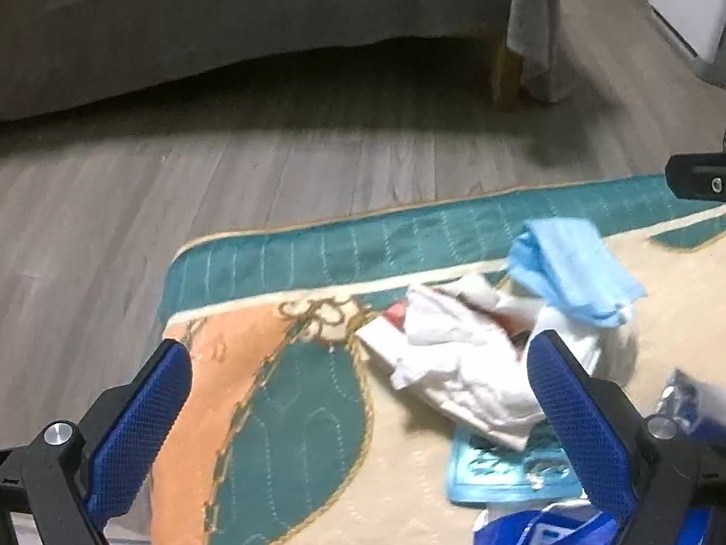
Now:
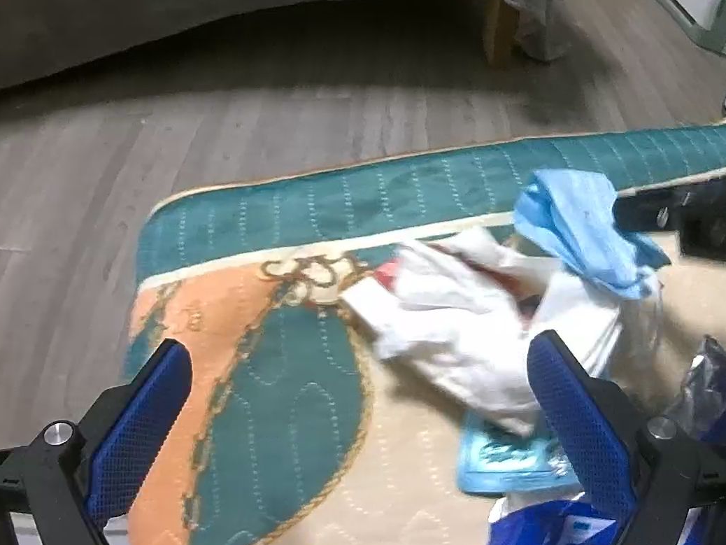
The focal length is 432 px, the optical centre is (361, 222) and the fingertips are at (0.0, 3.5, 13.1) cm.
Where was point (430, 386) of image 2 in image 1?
[435, 410]
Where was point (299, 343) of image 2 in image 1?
[310, 373]
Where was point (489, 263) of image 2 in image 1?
[486, 304]
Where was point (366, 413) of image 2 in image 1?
[368, 434]
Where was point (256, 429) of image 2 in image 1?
[271, 446]
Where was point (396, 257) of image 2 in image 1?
[401, 299]
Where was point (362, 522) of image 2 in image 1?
[361, 528]
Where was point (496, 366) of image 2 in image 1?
[497, 388]
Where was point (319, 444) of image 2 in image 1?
[326, 460]
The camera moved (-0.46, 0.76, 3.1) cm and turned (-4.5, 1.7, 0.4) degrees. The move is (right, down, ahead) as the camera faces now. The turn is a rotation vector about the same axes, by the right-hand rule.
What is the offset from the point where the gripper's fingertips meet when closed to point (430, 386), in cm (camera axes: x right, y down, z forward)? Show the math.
In image 1: (435, 410)
Lens distortion: too large to triangulate
Depth by eye ≈ 18.1 cm
Right of the camera ≈ 3.1 cm
Down from the camera ≈ 7.3 cm
Offset = (right, down, depth) - fingertips = (3.1, 7.3, 18.1) - (0.0, 3.5, 13.1) = (3.1, 3.8, 5.0) cm
If I closed now, would that point be between the fingertips? no
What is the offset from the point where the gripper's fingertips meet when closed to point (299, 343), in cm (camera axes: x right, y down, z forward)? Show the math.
In image 1: (310, 373)
Lens distortion: small
Corrected for the turn = (310, 373) rotated by (4.5, -1.7, -0.4) degrees = (299, 337)
Parallax in y = 337 - 343 = -6 px, too small to triangulate
Depth by eye ≈ 19.4 cm
Right of the camera ≈ -2.9 cm
Down from the camera ≈ 5.6 cm
Offset = (right, down, depth) - fingertips = (-2.9, 5.6, 19.4) - (0.0, 3.5, 13.1) = (-2.9, 2.1, 6.3) cm
If I closed now, would that point be between the fingertips? no
